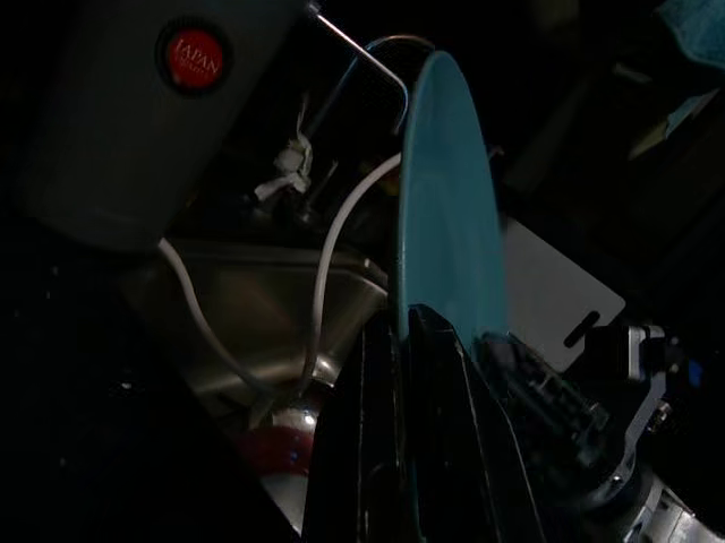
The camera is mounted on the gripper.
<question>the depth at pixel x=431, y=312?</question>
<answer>9.8 centimetres.</answer>
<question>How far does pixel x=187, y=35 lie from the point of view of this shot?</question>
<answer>29.9 centimetres.</answer>
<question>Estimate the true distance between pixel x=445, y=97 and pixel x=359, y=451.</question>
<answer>15.1 centimetres.</answer>
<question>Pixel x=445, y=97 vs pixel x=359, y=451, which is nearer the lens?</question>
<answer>Pixel x=359, y=451.</answer>
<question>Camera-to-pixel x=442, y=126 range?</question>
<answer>18.7 centimetres.</answer>
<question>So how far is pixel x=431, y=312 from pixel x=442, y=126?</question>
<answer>11.3 centimetres.</answer>
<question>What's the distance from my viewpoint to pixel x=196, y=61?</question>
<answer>30.9 centimetres.</answer>
